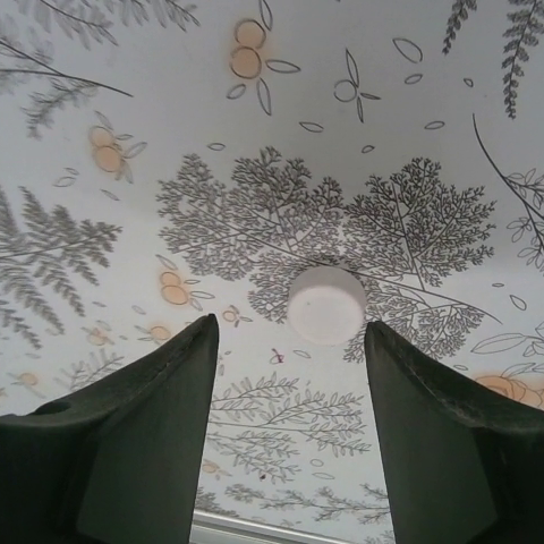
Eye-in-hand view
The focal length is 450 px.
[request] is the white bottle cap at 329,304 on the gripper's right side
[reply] yes
